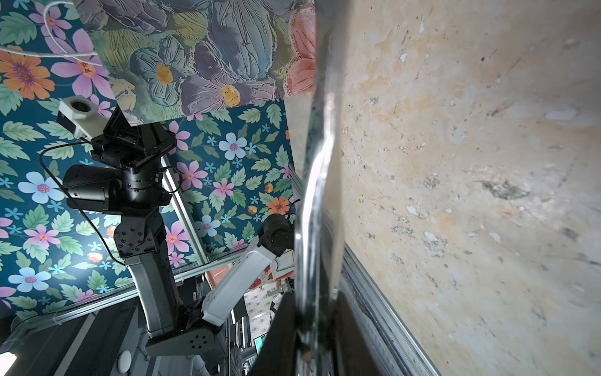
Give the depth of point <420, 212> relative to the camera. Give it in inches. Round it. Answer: 8 in
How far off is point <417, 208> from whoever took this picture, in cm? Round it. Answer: 20 cm
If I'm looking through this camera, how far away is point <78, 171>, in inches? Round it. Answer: 13 in
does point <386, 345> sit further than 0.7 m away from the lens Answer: nope
